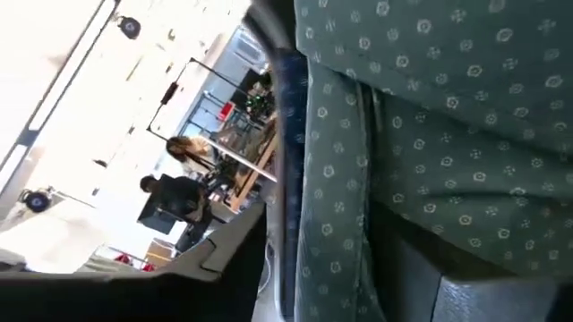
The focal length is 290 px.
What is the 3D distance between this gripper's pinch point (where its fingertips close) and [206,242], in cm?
4.9

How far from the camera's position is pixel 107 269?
11.226 ft

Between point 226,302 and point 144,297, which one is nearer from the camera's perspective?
point 144,297

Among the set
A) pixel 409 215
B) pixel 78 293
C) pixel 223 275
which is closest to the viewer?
pixel 78 293

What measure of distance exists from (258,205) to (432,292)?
57 millimetres

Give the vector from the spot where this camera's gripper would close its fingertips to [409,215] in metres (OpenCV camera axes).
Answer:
(0.042, 0.003, 0.014)

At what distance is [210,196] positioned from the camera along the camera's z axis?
306.3 centimetres

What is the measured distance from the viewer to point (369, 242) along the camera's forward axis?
0.10 meters

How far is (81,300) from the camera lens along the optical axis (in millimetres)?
36

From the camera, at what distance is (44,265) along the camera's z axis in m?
3.28

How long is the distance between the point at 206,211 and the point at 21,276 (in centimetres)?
313.8

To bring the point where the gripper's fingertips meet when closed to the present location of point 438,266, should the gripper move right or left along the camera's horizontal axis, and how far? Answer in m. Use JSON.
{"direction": "right", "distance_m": 0.022}

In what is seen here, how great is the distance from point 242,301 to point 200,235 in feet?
10.31

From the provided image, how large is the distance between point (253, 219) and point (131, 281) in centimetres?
5.3

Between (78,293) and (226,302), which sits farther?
(226,302)

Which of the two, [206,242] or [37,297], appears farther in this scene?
[206,242]

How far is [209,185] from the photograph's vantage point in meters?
3.01

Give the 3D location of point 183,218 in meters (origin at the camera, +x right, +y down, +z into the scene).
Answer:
(-1.030, 0.539, 2.826)

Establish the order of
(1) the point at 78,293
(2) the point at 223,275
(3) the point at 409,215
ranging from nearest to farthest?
(1) the point at 78,293 < (2) the point at 223,275 < (3) the point at 409,215

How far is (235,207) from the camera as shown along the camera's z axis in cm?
275.2

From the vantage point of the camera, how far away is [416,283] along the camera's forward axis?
2.81 inches

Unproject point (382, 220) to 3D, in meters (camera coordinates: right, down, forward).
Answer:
(0.030, 0.018, 0.091)

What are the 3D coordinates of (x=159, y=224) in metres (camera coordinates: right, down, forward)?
(-1.273, 0.599, 2.856)

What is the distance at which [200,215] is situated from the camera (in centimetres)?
290.7
